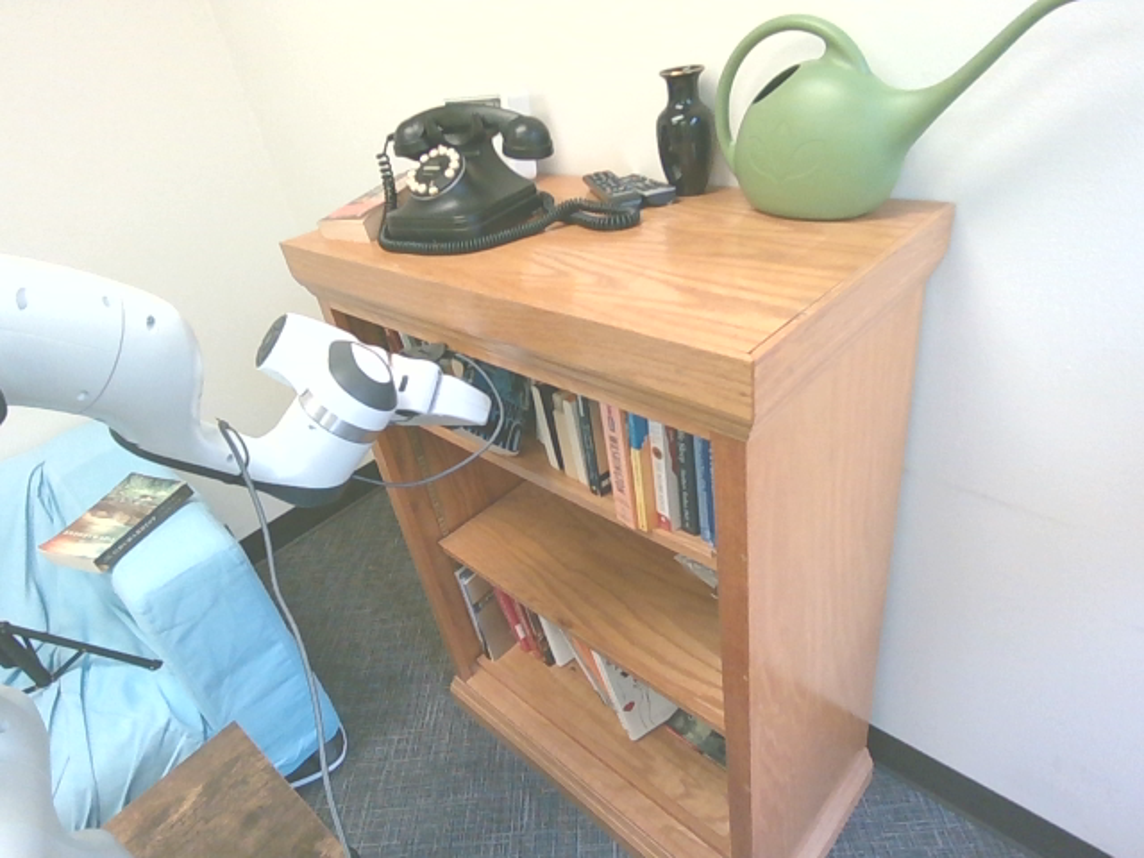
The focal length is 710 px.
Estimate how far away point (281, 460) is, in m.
0.739
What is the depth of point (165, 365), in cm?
55.5
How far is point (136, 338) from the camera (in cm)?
53.4
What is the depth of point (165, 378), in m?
0.559
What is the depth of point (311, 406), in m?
0.728
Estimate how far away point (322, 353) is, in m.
0.752
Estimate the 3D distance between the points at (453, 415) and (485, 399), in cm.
4.9
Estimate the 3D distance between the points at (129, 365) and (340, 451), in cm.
24.0
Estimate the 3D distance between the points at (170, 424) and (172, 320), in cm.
9.0
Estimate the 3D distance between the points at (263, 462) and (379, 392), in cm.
13.6
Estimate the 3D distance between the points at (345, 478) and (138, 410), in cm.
24.6
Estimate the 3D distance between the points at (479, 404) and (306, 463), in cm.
21.8
